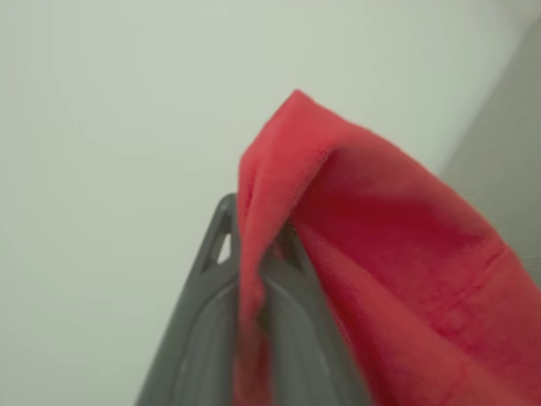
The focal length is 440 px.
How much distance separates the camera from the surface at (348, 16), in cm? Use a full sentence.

The surface at (348, 16) is at a depth of 71.1 centimeters.

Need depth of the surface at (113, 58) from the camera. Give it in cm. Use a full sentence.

The surface at (113, 58) is at a depth of 51.0 centimeters.

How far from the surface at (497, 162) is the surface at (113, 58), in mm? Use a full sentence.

Going straight from the surface at (113, 58) to the surface at (497, 162) covers 579 millimeters.

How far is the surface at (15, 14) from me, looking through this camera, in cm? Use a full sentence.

The range from the camera to the surface at (15, 14) is 46.0 centimeters.

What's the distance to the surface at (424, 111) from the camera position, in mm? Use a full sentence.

Along the camera's viewing axis, the surface at (424, 111) is 777 millimeters out.

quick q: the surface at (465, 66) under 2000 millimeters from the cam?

Yes

